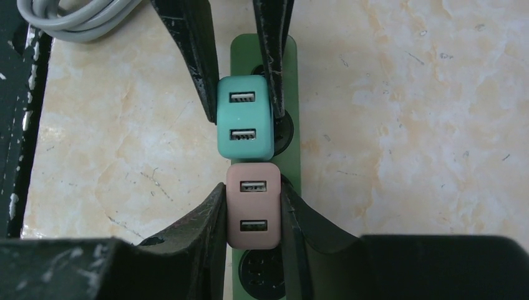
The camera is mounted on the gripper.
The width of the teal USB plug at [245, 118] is 1.0 in.
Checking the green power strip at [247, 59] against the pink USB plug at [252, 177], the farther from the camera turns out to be the green power strip.
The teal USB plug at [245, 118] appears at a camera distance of 5.0 in.
